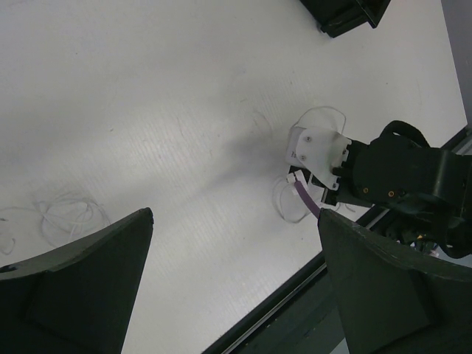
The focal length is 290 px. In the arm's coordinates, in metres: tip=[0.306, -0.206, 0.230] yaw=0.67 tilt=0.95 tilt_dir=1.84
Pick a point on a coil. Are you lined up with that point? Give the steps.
Coil: at (65, 217)
Spot straight below the gripper: (150, 190)
Error right in the picture: about -0.087 m
Error up in the picture: about -0.025 m
Picture right, in the arm's axes = (cos(yaw), sin(yaw)) = (cos(0.67), sin(0.67)) = (0.784, 0.621)
Picture up, in the arm's axes = (-sin(yaw), cos(yaw)) = (-0.621, 0.784)
Move = error right * picture right + error up * picture up = -0.087 * (0.784, 0.621) + (-0.025) * (-0.621, 0.784) = (-0.053, -0.074) m
Target = tip + move = (0.306, -0.206) + (-0.053, -0.074) = (0.253, -0.280) m
Length of the move = sqrt((-0.053)^2 + (-0.074)^2) = 0.091 m
Lined up (within 0.02 m)? 0.091 >= 0.02, so no
